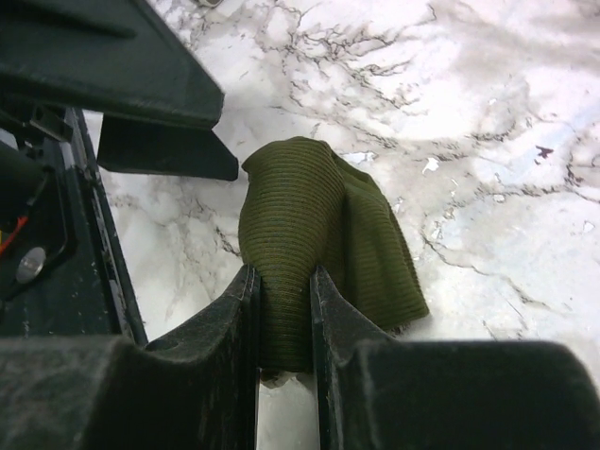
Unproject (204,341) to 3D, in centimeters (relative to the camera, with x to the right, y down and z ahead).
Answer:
(-1.9, 2.4, 7.5)

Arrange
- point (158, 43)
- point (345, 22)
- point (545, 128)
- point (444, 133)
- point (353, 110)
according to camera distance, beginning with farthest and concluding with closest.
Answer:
point (345, 22) > point (353, 110) > point (444, 133) > point (545, 128) > point (158, 43)

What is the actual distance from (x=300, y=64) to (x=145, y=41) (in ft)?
0.536

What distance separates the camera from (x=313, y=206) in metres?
0.137

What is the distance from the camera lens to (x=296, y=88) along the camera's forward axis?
0.251 metres

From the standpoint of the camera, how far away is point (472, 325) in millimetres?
139

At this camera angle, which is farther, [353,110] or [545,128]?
[353,110]

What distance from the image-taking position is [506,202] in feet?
0.507

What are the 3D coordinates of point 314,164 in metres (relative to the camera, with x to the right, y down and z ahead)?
(0.005, -0.023, 0.142)

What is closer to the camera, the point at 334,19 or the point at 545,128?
the point at 545,128

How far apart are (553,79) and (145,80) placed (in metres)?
0.178

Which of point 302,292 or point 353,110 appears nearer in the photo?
point 302,292

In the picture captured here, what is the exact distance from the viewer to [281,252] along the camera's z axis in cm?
13.0

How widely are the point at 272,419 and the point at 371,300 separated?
0.067 m

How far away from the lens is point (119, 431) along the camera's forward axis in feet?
0.112

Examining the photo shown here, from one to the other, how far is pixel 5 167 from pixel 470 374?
368 millimetres

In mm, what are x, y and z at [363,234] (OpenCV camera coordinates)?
(25, 4, 149)

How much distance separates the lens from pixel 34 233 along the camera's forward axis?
0.992ft

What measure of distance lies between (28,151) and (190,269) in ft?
0.866

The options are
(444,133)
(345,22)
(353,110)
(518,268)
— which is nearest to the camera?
(518,268)

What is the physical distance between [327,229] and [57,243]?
241 mm

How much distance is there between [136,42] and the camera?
0.116m

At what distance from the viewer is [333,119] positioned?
222mm
